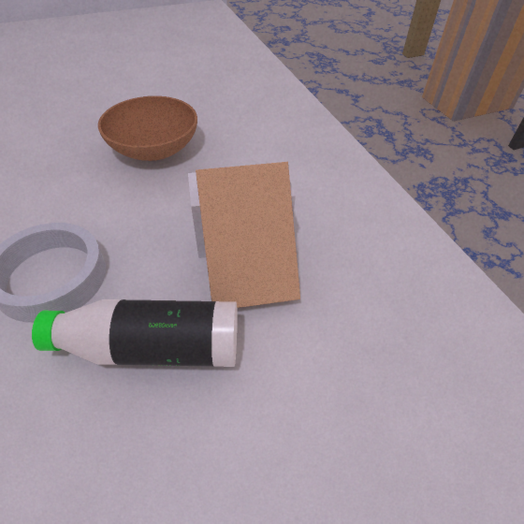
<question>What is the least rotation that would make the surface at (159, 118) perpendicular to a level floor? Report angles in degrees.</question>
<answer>43 deg</answer>
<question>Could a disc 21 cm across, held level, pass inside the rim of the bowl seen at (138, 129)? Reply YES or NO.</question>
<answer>NO</answer>
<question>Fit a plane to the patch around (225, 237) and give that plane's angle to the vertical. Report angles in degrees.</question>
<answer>41 deg</answer>
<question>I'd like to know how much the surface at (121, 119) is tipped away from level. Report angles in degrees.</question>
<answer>58 deg</answer>
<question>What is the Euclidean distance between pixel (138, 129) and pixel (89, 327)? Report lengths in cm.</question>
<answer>31 cm</answer>
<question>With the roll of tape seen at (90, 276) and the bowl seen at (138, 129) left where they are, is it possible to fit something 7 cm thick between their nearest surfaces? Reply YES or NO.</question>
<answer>YES</answer>
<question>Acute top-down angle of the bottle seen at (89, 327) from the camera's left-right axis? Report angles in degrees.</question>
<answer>1 deg</answer>
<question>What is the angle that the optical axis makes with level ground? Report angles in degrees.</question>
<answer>49 deg</answer>
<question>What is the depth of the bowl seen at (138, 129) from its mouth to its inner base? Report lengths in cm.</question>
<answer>4 cm</answer>
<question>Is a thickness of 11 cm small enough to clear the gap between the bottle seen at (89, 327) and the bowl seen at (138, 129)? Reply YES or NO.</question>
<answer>YES</answer>
